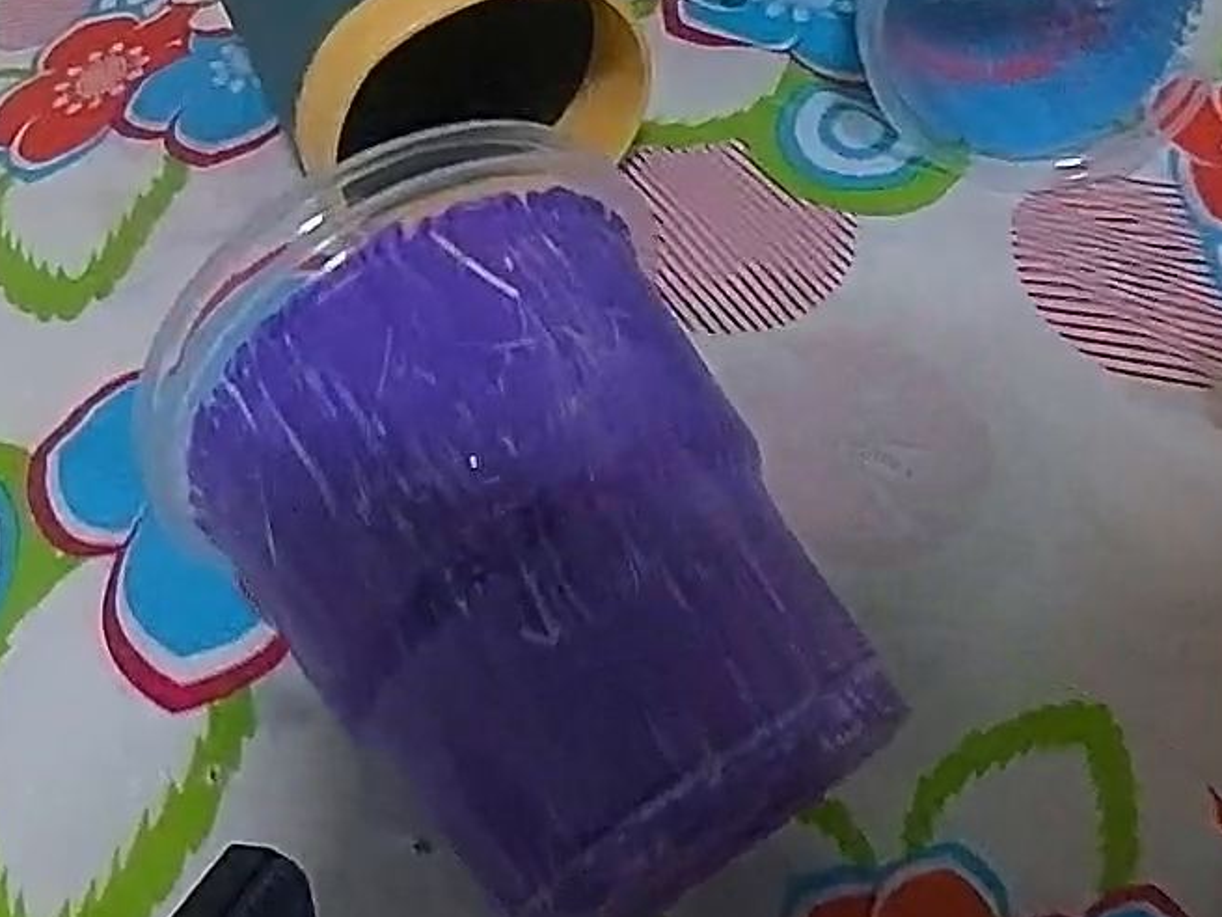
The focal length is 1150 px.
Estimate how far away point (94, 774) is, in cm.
14.9
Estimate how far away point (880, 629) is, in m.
0.173
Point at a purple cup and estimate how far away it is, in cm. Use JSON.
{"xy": [431, 410], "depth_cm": 11.1}
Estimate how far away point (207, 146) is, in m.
0.229
